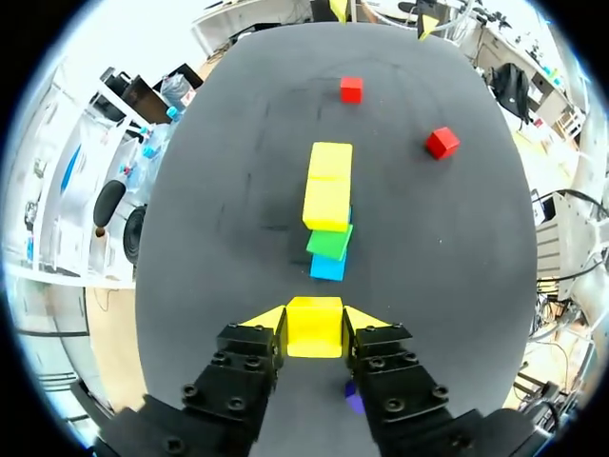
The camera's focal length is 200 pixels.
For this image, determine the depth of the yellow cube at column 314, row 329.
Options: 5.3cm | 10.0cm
10.0cm

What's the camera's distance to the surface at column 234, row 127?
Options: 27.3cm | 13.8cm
27.3cm

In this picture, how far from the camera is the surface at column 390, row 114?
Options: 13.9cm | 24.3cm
24.3cm

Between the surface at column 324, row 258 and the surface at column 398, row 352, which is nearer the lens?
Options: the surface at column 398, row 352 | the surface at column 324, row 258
the surface at column 398, row 352

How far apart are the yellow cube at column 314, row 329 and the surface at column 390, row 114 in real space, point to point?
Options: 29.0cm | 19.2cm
29.0cm

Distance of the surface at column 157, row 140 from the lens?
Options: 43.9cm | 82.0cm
82.0cm

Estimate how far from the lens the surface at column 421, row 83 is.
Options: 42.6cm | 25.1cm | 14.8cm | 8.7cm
25.1cm

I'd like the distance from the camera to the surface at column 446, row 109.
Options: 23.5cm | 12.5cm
23.5cm

